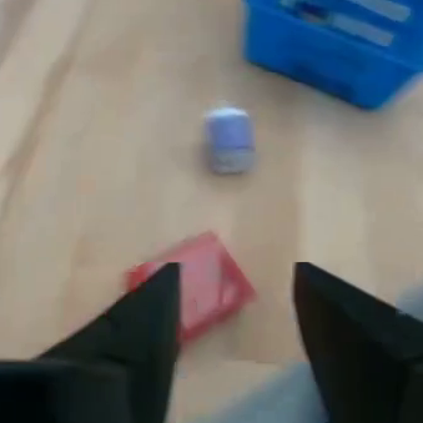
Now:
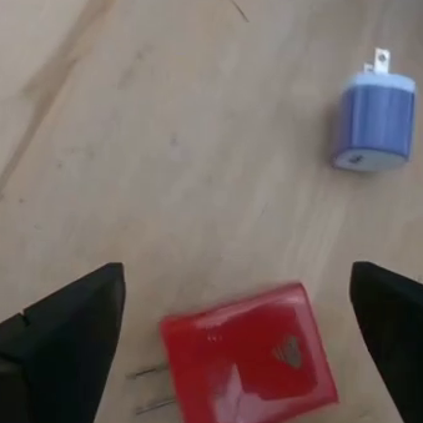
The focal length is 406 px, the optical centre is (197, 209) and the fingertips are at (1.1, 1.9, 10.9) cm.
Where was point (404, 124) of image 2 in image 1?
[245, 132]
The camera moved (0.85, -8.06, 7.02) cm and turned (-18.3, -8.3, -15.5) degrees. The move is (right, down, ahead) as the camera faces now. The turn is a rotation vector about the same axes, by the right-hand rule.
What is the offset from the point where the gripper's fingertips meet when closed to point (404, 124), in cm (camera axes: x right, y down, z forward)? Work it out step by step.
Same point in image 1: (245, 132)
Lens distortion: small
With the camera's turn undone = (245, 132) rotated by (18.3, 8.3, 15.5) degrees = (357, 8)
Parallax in y = 8 - 124 = -116 px
Pixels from centre = 8 - 209 = -201 px
Depth = (focal length * move down - pixels from centre * move ahead) / parallax = (406 * (-8.06) - (-201) * 7.02) / (-116) = (-3272.36 - (-1411.02)) / (-116) = -1861.34 / (-116) = 16.0 cm
Right of the camera = (x - centre x) * depth / focal length = (404 - 197) * 16.0 / 406 = 8.2 cm
Down from the camera = (y - centre y) * depth / focal length = (124 - 209) * 16.0 / 406 = -3.3 cm
From the fingertips = (right, down, depth) - fingertips = (8.2, -3.3, 16.0) - (1.1, 1.9, 10.9) = (7.1, -5.2, 5.1) cm
Would closing now pinch that exact spot? no
